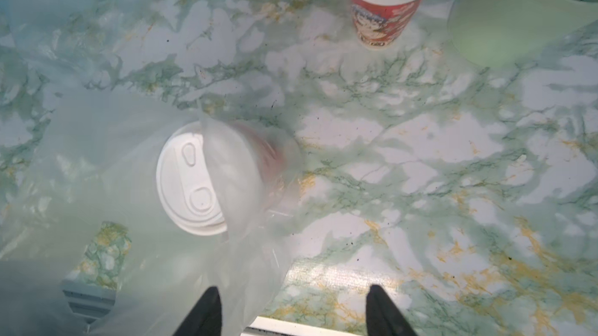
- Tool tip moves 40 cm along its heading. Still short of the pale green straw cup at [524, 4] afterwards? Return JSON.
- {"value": false}
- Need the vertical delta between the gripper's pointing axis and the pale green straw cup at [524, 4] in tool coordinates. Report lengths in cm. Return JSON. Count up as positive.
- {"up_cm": 7.7}
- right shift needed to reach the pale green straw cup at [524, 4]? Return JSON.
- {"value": true}
